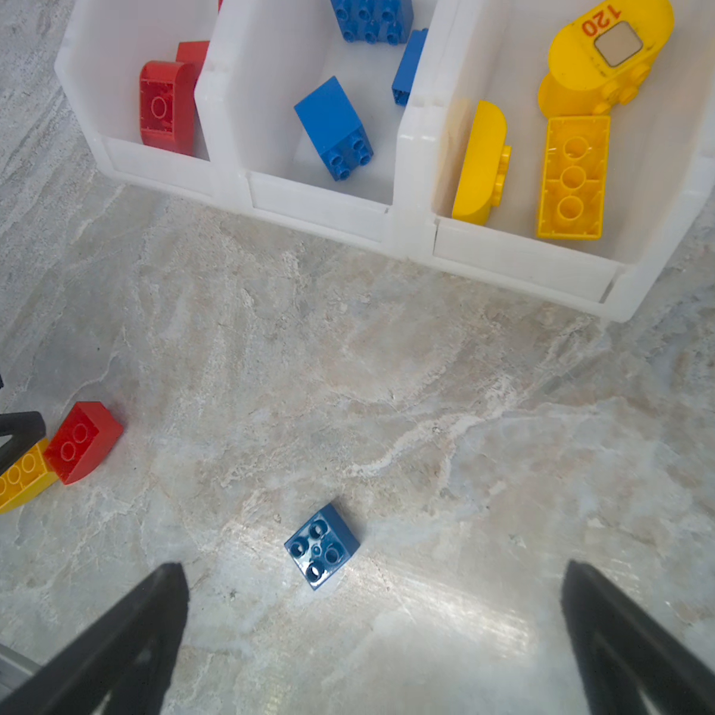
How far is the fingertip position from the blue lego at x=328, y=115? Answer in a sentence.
I estimate 24.8 centimeters.
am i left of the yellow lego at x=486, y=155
yes
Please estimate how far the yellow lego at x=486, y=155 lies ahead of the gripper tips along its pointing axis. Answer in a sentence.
That'd be 18.3 centimeters.
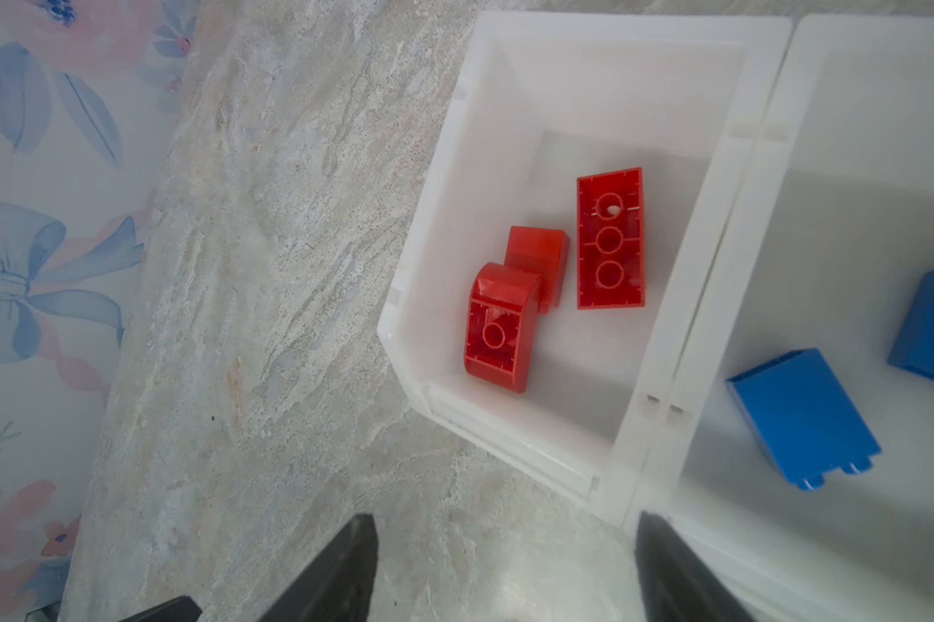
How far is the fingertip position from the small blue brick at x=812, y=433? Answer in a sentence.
I estimate 12.4 centimeters.
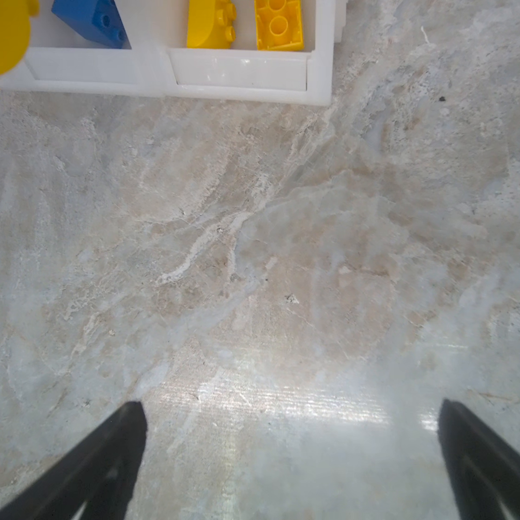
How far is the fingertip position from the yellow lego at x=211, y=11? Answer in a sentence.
I estimate 23.4 centimeters.
